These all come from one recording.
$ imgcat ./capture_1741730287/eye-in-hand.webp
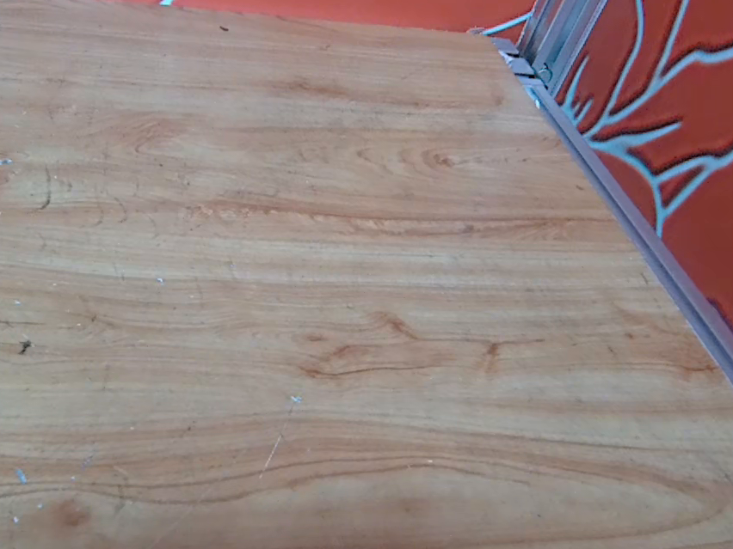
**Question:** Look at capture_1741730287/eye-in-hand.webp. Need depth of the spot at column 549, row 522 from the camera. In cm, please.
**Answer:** Close to 20.6 centimeters.

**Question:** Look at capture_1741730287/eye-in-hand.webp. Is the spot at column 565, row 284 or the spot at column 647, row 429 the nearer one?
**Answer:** The closer one is the spot at column 647, row 429.

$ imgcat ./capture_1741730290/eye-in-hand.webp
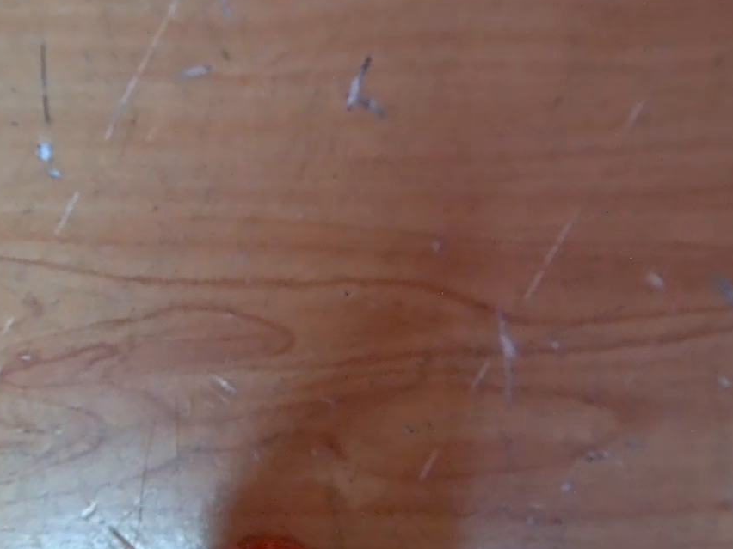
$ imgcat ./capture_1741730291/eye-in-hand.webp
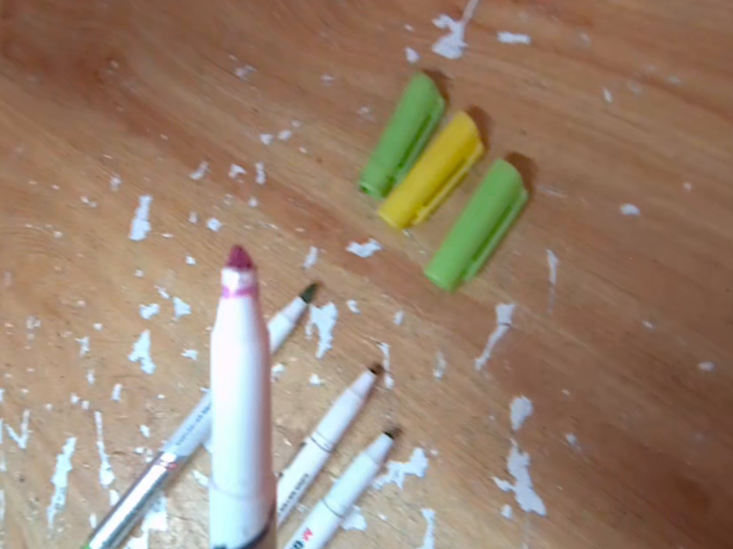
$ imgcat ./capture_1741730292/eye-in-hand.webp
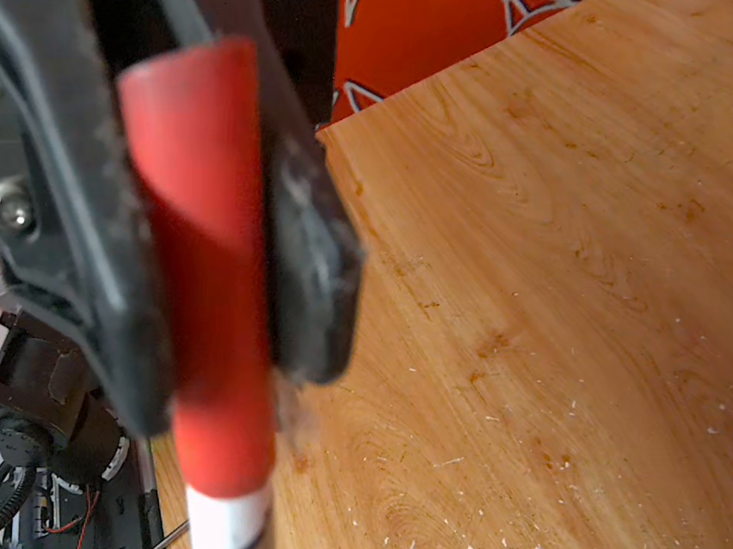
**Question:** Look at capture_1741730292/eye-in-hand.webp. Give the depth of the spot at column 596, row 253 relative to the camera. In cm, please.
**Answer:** That's 50.5 centimeters.

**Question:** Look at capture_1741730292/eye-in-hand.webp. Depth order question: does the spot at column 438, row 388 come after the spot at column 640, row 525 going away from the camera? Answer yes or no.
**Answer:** Yes

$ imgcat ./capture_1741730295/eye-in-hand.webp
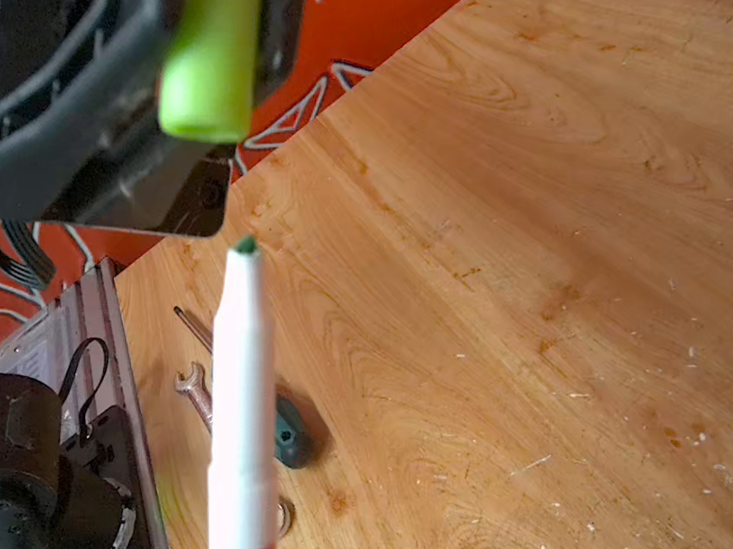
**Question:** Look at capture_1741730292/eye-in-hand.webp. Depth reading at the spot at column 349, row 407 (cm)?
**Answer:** I'd estimate 45.3 centimeters.

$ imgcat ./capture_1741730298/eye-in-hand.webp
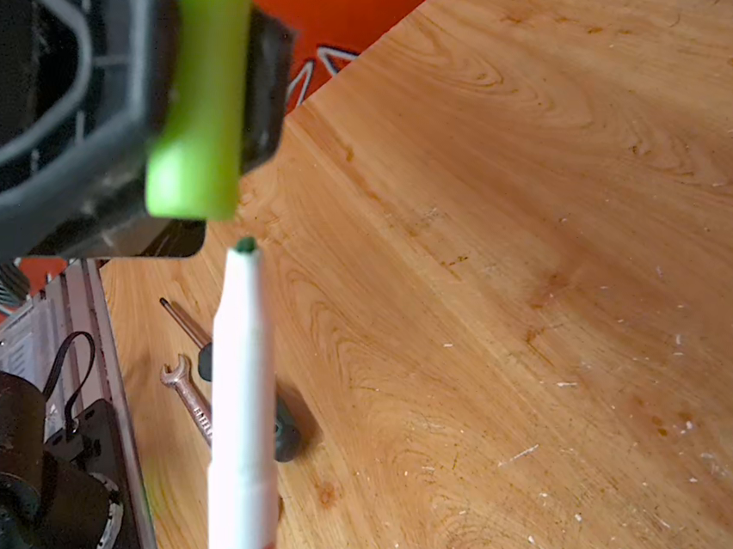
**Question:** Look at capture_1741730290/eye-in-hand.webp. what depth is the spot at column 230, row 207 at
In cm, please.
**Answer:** Roughly 9.1 centimeters from the viewpoint.

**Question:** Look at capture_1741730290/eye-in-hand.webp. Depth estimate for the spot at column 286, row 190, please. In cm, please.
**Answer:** I'd say 9.1 centimeters.

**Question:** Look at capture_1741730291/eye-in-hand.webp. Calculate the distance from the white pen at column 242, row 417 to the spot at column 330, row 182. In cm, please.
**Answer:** Close to 16.0 centimeters.

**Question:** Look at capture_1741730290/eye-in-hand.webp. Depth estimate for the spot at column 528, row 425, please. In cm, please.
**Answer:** I'd estimate 9.8 centimeters.

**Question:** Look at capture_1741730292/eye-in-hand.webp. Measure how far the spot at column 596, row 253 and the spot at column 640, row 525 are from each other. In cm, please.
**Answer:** It's about 20.1 centimeters.

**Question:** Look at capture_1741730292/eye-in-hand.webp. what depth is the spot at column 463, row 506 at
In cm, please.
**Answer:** Roughly 39.6 centimeters from the viewpoint.

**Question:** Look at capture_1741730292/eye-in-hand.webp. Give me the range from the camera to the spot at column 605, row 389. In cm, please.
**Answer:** Roughly 43.4 centimeters from the viewpoint.

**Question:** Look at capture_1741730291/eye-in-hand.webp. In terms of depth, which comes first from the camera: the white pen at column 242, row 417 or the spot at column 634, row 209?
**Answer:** The white pen at column 242, row 417.

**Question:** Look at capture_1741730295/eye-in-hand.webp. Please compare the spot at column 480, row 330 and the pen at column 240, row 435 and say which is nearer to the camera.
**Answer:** The pen at column 240, row 435 is closer to the camera.

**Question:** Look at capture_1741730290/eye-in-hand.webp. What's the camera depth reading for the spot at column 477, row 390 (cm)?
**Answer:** Estimated at 9.7 centimeters.

